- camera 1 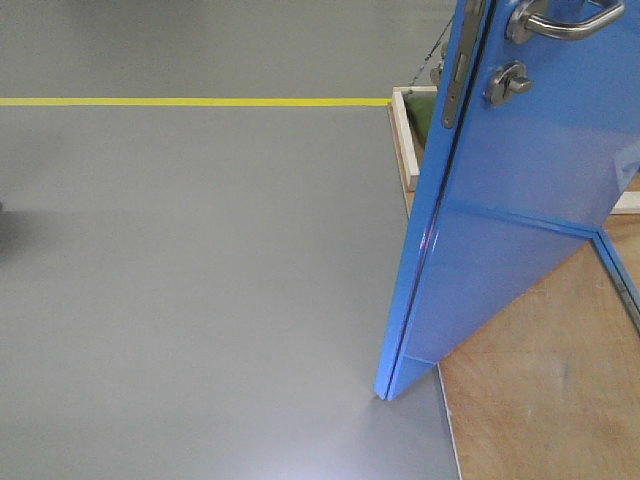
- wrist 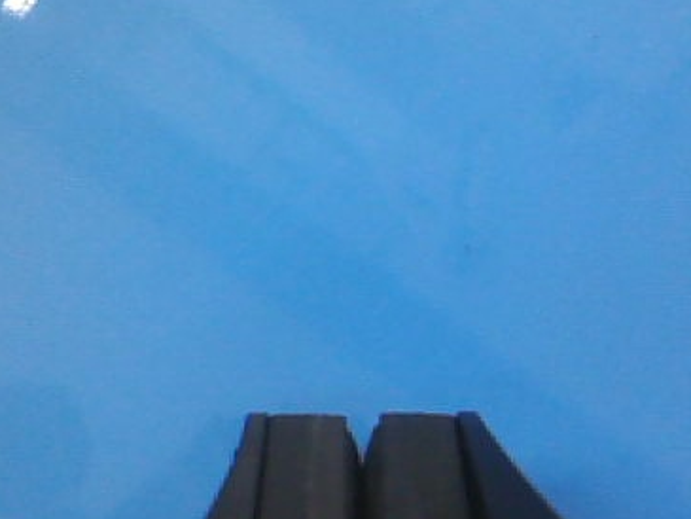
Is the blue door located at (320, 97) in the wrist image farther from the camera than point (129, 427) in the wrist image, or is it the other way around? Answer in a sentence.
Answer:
I'd go with the blue door located at (320, 97) in the wrist image.
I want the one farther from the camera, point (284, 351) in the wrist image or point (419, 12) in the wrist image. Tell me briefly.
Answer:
Point (419, 12) in the wrist image, by depth.
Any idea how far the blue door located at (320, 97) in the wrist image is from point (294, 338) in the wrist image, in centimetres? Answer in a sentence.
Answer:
They're about 5.6 cm apart.
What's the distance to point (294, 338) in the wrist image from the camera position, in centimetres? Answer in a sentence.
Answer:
I'd estimate 18.4 cm.
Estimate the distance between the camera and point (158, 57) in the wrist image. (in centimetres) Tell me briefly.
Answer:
About 20.6 cm from the camera.
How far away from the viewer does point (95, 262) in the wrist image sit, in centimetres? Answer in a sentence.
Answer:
Point (95, 262) in the wrist image sits about 18.8 cm away.
